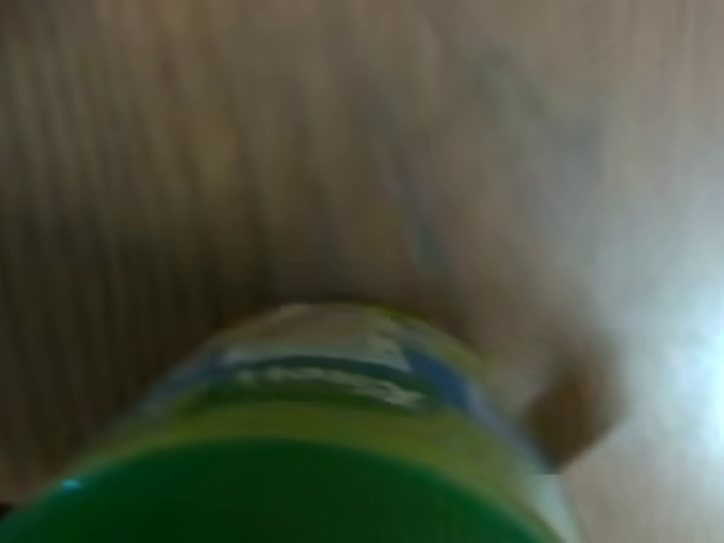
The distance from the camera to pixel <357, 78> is 115 millimeters.
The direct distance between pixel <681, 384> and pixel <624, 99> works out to 48 millimeters.
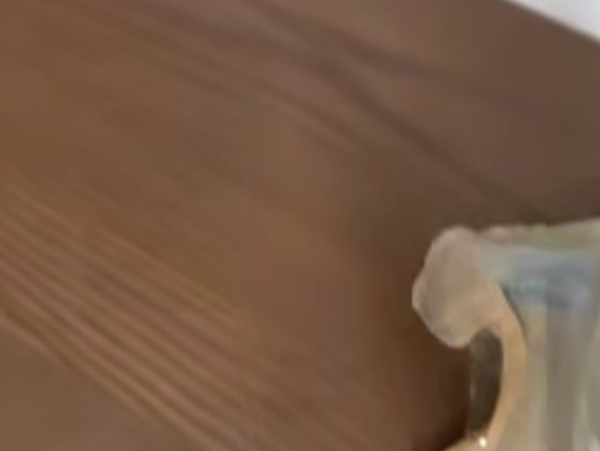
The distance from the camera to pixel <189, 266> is 450 millimeters.
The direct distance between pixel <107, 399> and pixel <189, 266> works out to 89 millimeters.
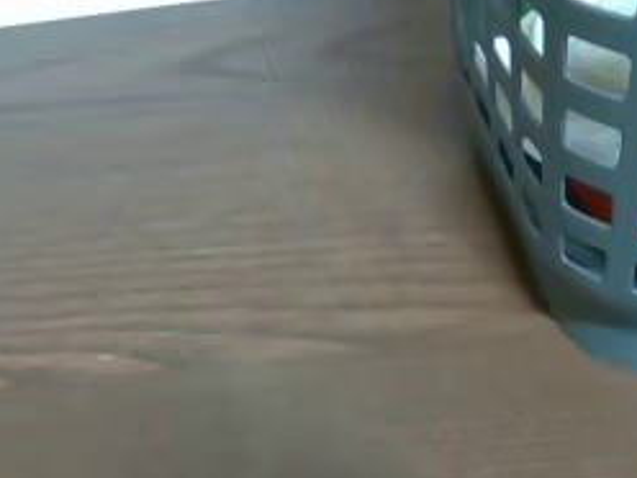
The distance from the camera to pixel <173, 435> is 289 millimeters.
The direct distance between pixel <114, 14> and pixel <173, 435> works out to 388 millimeters.
